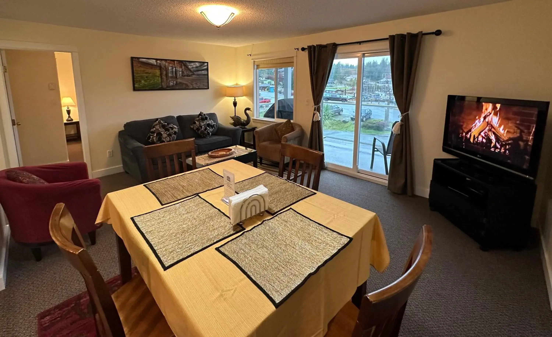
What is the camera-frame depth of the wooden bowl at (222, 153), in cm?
356.4
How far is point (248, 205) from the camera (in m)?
1.410
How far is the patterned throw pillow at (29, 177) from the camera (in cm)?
238.9
